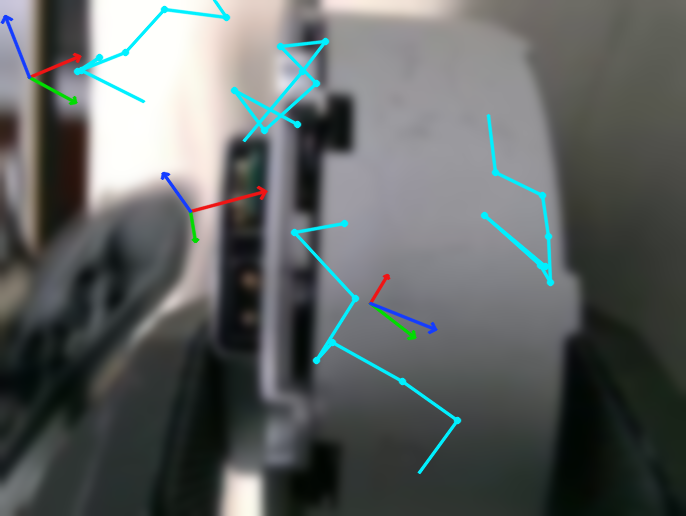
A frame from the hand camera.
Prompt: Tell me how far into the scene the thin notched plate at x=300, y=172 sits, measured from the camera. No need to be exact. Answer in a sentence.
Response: Relative to the camera, the thin notched plate at x=300, y=172 sits at a depth of 79 mm.

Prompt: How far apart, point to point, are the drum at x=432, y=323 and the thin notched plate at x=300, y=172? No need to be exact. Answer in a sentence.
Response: The distance separating the drum at x=432, y=323 and the thin notched plate at x=300, y=172 is roughly 25 mm.

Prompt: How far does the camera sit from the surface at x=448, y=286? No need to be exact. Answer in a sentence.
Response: The photo places the surface at x=448, y=286 at a depth of 69 mm.

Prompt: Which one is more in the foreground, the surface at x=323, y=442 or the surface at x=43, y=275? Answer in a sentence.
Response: Of the surface at x=323, y=442 and the surface at x=43, y=275, the camera is closer to the surface at x=323, y=442.

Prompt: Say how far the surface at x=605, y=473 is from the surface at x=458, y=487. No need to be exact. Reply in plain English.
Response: Straight-line distance, the surface at x=605, y=473 to the surface at x=458, y=487: 16 mm.

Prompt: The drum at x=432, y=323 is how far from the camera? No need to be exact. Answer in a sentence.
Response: Relative to the camera, the drum at x=432, y=323 sits at a depth of 68 mm.

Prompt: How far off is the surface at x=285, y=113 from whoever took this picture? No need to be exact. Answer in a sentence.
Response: The surface at x=285, y=113 lies at roughly 77 mm from the camera.

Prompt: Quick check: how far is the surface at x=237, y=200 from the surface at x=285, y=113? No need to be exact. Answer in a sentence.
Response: The Euclidean distance from the surface at x=237, y=200 to the surface at x=285, y=113 measures 14 mm.

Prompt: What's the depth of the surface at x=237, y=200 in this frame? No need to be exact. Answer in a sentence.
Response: From where the picture was taken, the surface at x=237, y=200 is about 84 mm away.

